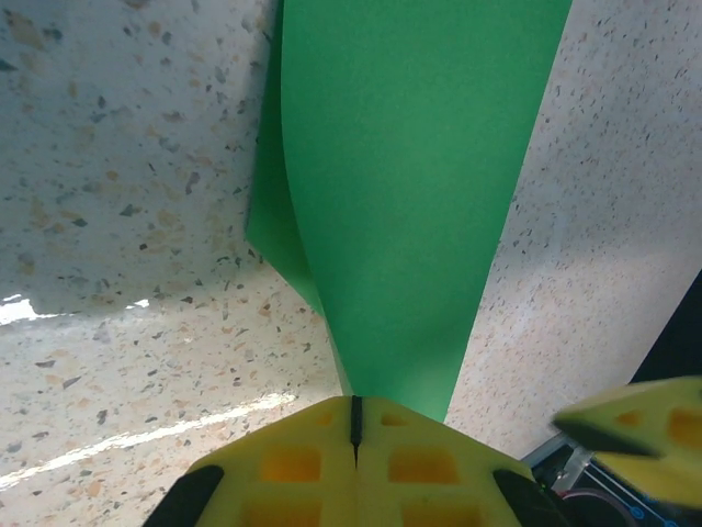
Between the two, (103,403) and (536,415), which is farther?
(536,415)

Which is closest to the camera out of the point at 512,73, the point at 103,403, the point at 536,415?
the point at 103,403

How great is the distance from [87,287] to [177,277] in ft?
0.060

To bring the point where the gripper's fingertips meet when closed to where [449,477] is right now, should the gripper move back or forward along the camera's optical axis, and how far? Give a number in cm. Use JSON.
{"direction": "back", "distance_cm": 2.6}

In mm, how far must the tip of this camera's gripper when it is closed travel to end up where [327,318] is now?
36

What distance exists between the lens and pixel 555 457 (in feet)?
1.568

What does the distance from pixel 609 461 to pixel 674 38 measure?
0.190 metres

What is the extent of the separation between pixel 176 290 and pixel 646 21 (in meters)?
0.207

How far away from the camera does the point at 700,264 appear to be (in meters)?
0.502

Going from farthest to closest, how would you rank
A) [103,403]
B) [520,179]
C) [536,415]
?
[536,415]
[520,179]
[103,403]

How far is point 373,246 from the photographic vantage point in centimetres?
12.4

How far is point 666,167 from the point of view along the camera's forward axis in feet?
0.886

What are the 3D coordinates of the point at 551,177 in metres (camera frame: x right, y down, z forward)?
(0.087, -0.037, 0.185)

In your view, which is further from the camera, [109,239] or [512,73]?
[512,73]

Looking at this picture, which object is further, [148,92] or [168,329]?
[168,329]

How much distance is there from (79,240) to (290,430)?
55 mm

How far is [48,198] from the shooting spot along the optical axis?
0.250 feet

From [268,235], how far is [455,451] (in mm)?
66

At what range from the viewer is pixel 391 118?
110 millimetres

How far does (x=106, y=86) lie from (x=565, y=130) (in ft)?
0.545

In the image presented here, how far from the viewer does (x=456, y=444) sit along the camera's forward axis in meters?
0.069

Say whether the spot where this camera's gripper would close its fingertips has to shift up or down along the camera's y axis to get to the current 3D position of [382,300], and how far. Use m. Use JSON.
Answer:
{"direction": "up", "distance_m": 0.023}

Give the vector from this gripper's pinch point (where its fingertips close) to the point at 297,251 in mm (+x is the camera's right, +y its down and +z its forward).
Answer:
(-15, -37, 18)

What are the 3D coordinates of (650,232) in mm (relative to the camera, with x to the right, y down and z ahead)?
(225, -23, 317)

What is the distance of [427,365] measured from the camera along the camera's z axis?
0.534ft

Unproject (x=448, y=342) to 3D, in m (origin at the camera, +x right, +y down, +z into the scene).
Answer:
(0.037, 0.030, 0.164)

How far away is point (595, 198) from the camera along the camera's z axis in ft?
0.736
